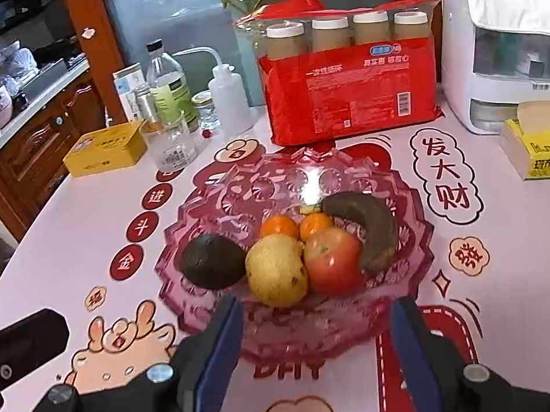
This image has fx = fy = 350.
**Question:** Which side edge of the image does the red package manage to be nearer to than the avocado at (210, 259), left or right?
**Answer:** right

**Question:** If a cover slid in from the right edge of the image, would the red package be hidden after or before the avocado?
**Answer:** before

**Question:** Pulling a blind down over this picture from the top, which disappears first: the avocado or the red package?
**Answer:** the red package

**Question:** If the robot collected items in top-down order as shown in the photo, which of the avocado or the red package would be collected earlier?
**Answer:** the red package

